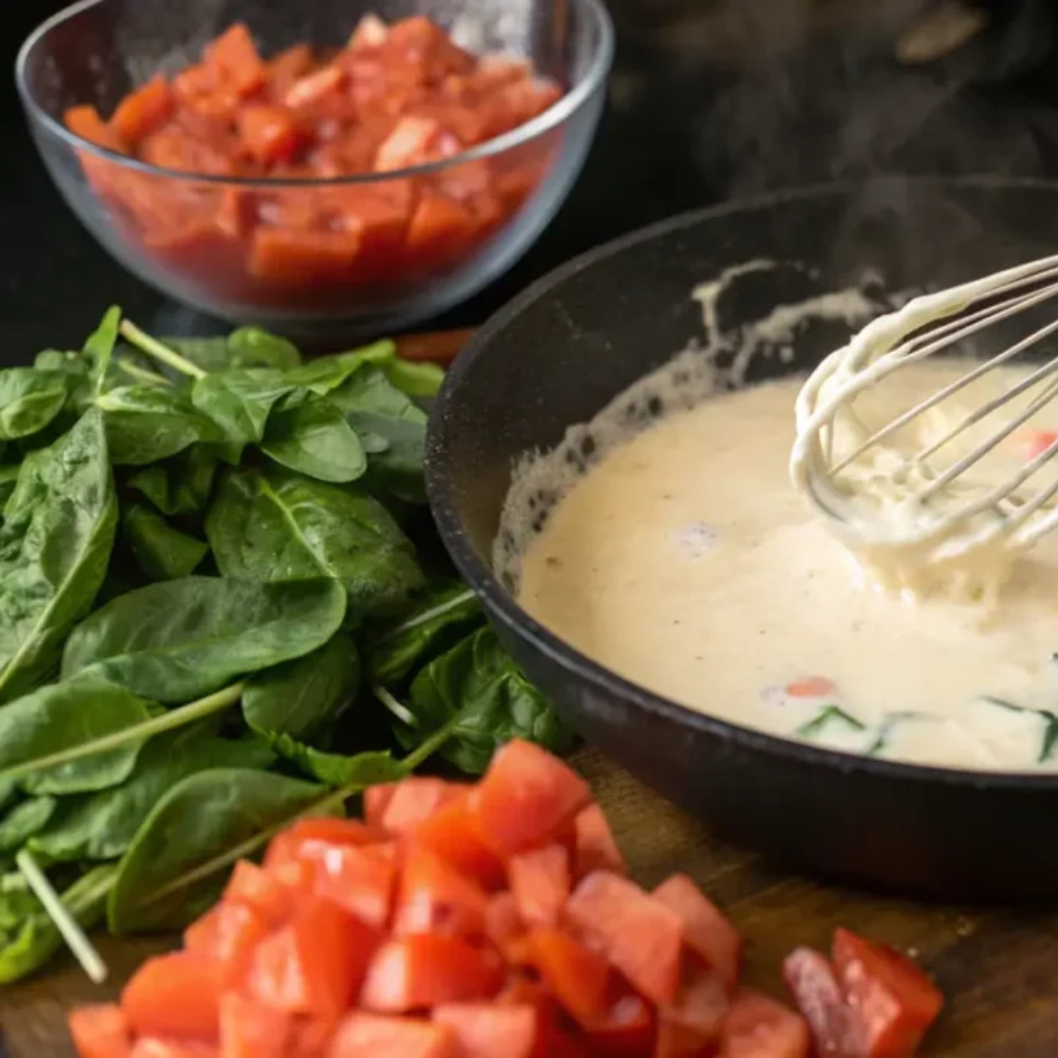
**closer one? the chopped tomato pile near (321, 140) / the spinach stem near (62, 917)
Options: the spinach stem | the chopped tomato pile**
the spinach stem

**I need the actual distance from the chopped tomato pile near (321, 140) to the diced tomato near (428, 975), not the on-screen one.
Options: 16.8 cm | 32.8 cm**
32.8 cm

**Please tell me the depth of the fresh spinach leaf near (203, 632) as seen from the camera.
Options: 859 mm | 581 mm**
581 mm

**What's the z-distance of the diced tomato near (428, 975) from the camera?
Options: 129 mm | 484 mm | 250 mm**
484 mm

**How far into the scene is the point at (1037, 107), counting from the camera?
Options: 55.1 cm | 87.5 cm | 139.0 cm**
87.5 cm

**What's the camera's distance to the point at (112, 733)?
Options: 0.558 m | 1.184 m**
0.558 m

